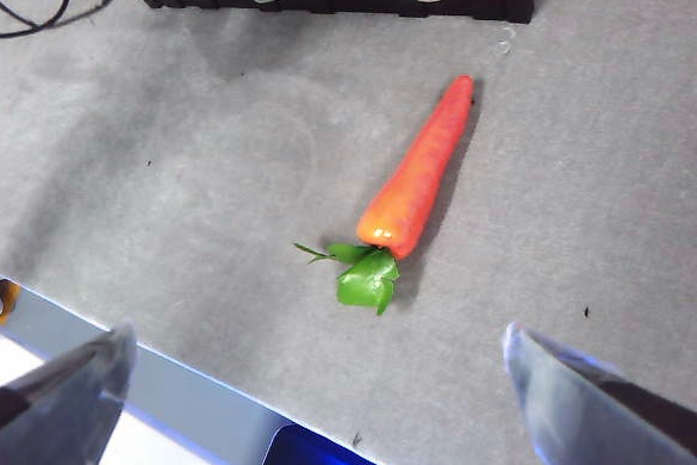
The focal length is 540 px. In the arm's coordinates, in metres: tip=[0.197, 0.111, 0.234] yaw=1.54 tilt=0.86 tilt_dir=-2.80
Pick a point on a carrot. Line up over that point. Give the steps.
Carrot: at (393, 221)
Going straight down, the gripper lands at: (466, 418)
Error right in the picture ≈ -0.028 m
Error up in the picture ≈ 0.119 m
Picture right, in the arm's axes = (cos(yaw), sin(yaw)) = (cos(1.54), sin(1.54)) = (0.031, 1.000)
Picture up, in the arm's axes = (-sin(yaw), cos(yaw)) = (-1.000, 0.031)
Move = error right · picture right + error up · picture up = -0.028 · (0.031, 1.000) + 0.119 · (-1.000, 0.031) = (-0.120, -0.024) m
Target = tip + move = (0.197, 0.111) + (-0.120, -0.024) = (0.077, 0.087) m
Distance to move = √((-0.120)² + (-0.024)²) = 0.122 m
Lined up to begin with (within 0.02 m)? 0.122 ≥ 0.02, so no
